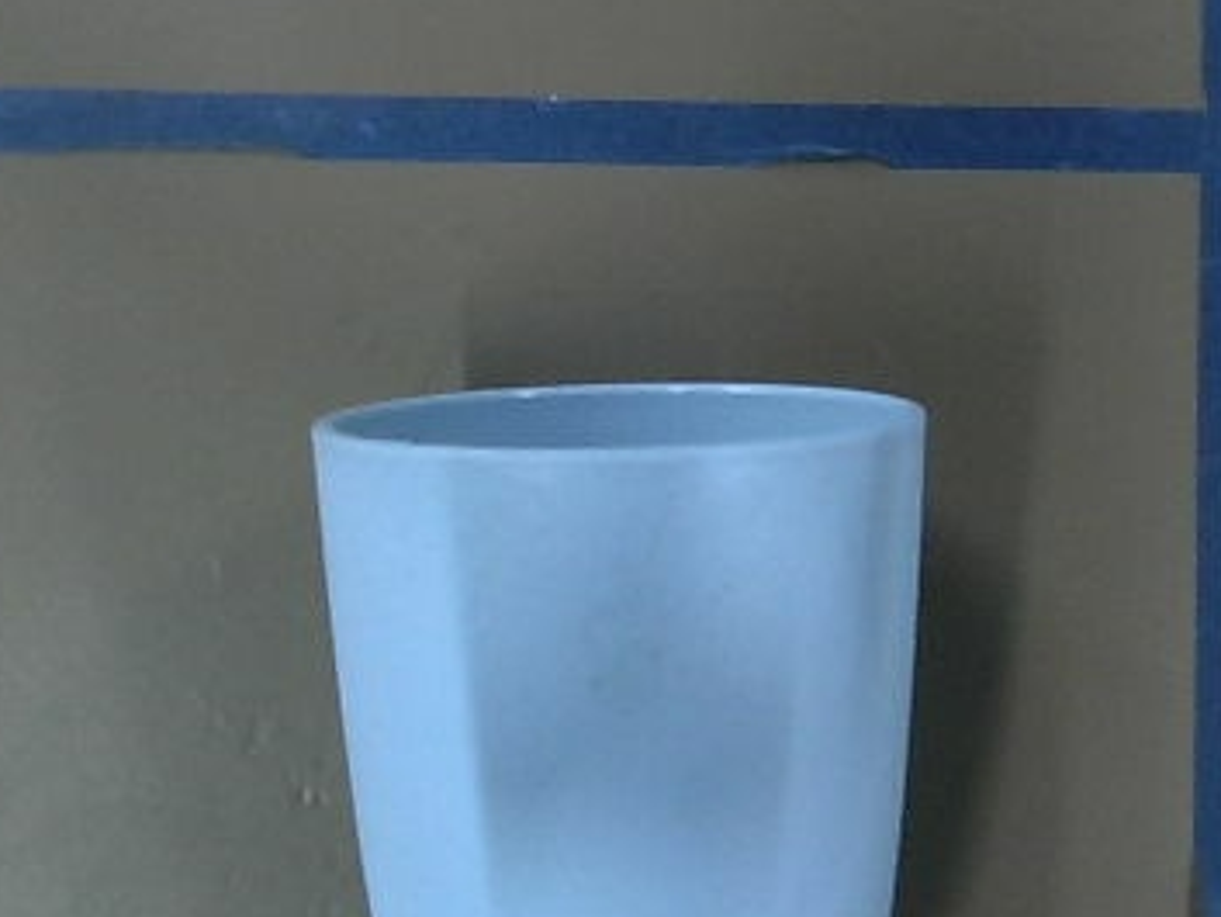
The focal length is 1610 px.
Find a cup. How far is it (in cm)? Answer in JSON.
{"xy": [624, 603], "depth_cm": 18.0}
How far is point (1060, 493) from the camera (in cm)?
25.2
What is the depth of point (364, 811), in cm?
20.7
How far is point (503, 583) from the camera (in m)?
0.182
